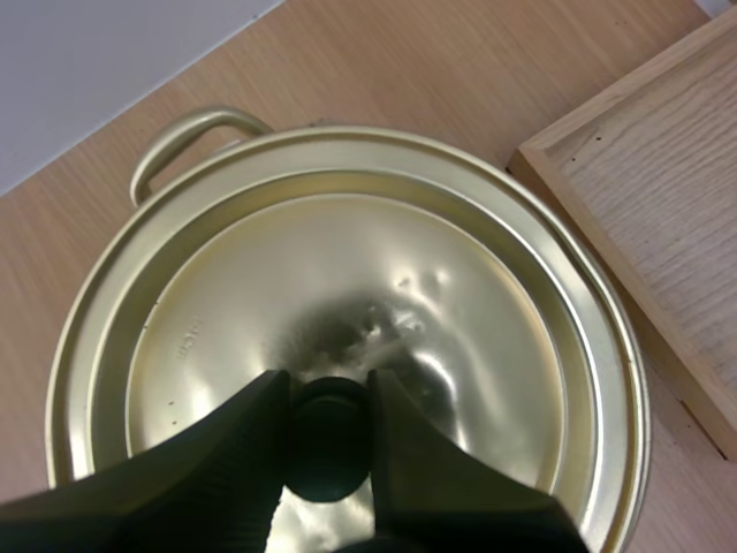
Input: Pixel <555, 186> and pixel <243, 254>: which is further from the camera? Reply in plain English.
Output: Comparing pixel <243, 254> and pixel <555, 186>, the more distant object is pixel <555, 186>.
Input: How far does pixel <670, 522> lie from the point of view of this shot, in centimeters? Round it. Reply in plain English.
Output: From where the picture was taken, pixel <670, 522> is about 19 cm away.
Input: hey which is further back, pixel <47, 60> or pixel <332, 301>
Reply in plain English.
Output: Comparing pixel <332, 301> and pixel <47, 60>, the more distant object is pixel <47, 60>.
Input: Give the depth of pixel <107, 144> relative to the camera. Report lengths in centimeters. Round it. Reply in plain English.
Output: Relative to the camera, pixel <107, 144> sits at a depth of 25 cm.
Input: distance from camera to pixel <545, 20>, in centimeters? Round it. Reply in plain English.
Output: In camera coordinates, pixel <545, 20> has a depth of 23 cm.
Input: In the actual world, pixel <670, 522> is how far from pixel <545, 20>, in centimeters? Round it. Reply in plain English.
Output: As the crow flies, pixel <670, 522> to pixel <545, 20> is 24 cm.
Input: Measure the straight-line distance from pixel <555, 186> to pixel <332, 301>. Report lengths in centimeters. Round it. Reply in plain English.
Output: From pixel <555, 186> to pixel <332, 301> it is 11 cm.
